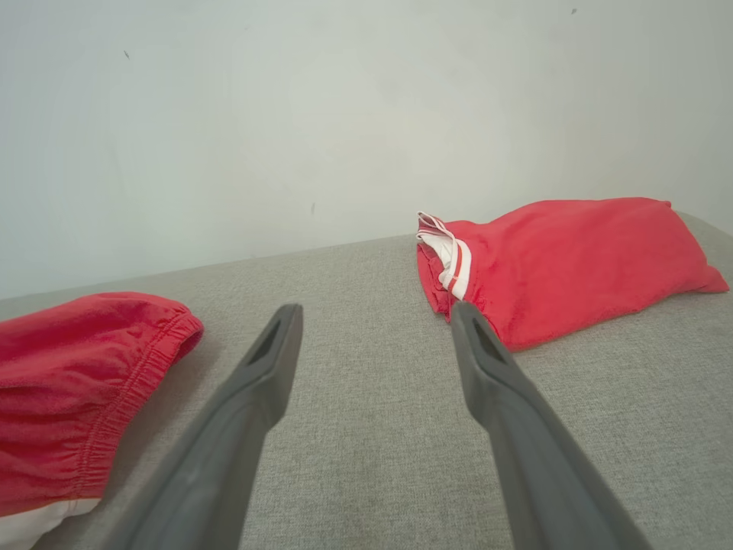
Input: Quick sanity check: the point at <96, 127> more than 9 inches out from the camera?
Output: yes
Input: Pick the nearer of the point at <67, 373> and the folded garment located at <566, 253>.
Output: the point at <67, 373>
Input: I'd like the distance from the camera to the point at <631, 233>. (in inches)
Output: about 10.8 inches
